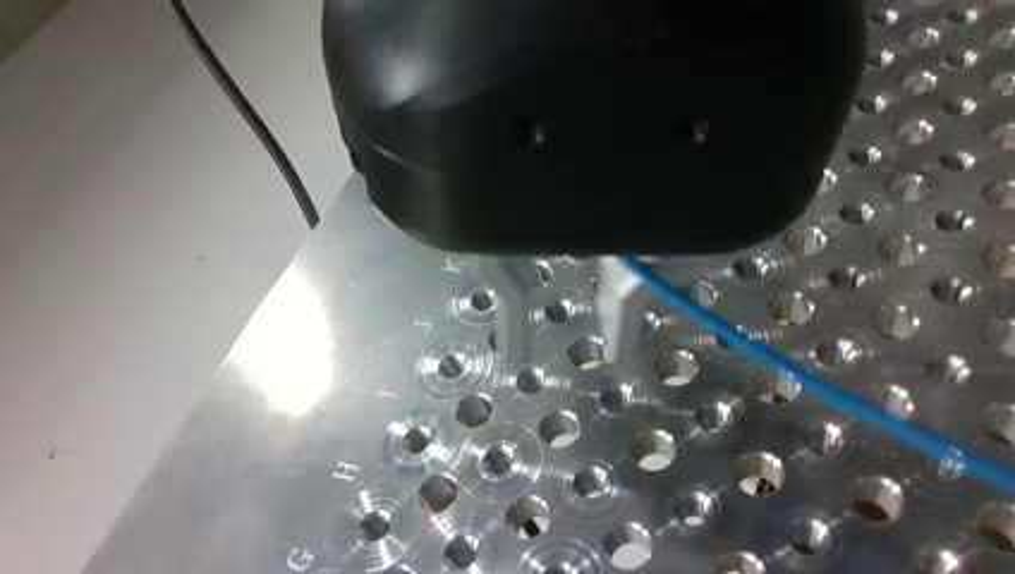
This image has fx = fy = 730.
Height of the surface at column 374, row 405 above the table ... 0.000 meters.
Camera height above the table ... 0.135 meters.
